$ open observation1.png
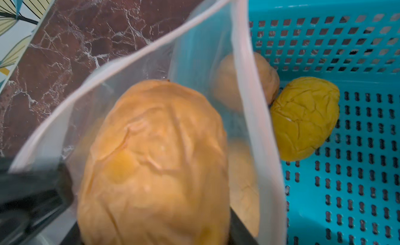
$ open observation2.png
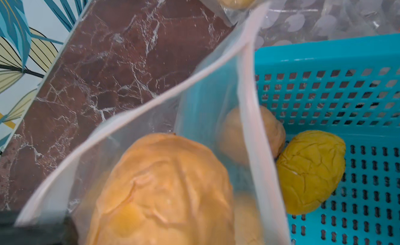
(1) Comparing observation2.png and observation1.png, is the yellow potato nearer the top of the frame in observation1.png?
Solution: yes
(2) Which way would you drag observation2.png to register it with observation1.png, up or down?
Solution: up
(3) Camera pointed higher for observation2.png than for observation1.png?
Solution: yes
